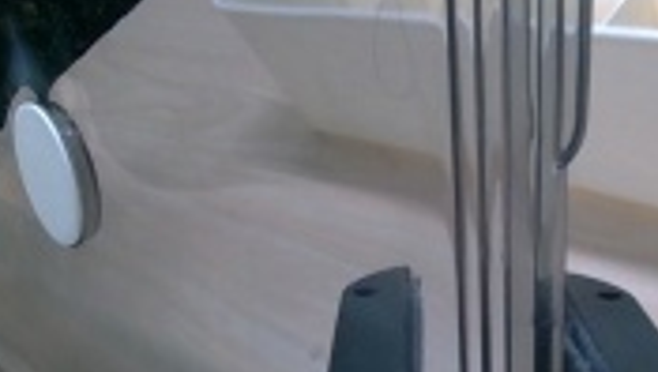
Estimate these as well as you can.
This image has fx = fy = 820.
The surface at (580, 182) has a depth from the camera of 27 centimeters.
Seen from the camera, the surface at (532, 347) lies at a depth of 8 centimeters.
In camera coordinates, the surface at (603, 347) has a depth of 8 centimeters.
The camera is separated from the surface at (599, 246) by 26 centimeters.
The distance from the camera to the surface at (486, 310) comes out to 8 centimeters.
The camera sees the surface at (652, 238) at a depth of 25 centimeters.
